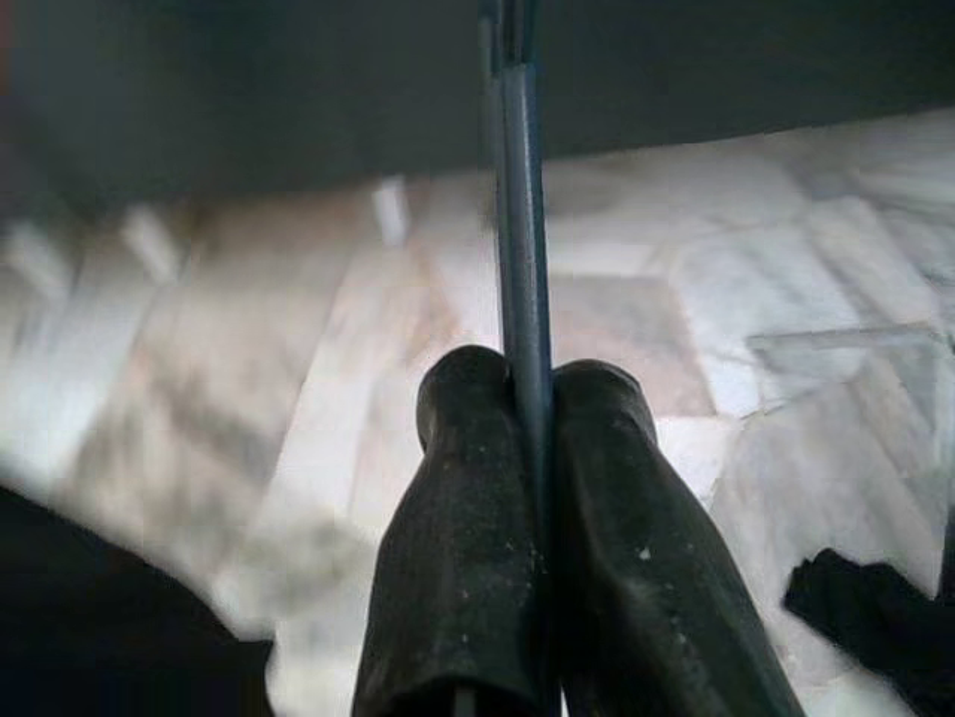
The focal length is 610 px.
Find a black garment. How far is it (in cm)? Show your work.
Position in the image: (867, 608)
Edge pixels: (859, 661), (917, 589)
Size in the image = sqrt((917 - 859)**2 + (661 - 589)**2) = 92 px
Real size ~ 11.4 cm
Depth = focal length * real size / size in the image = 610 * 11.4 / 92 = 75.6 cm
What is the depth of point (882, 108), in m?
0.832
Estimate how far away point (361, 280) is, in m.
1.023
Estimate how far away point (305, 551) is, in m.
0.796
